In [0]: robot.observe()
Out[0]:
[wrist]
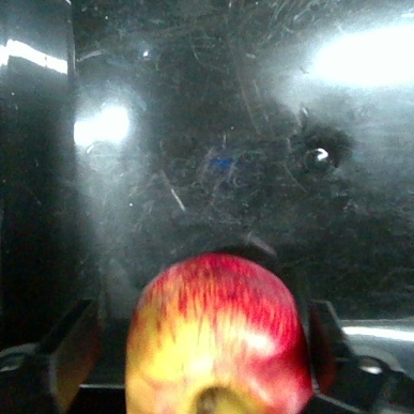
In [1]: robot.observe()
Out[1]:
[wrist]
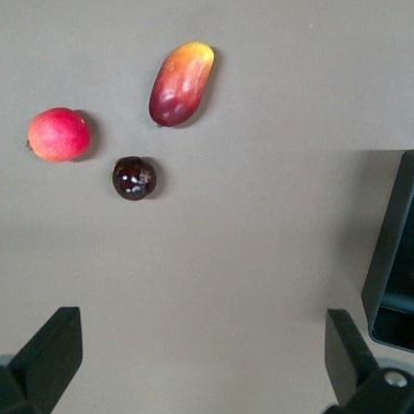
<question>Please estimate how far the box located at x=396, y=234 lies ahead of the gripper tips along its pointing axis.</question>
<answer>around 12.5 in</answer>
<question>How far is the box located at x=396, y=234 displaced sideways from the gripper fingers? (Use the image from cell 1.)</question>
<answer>8.1 in right</answer>
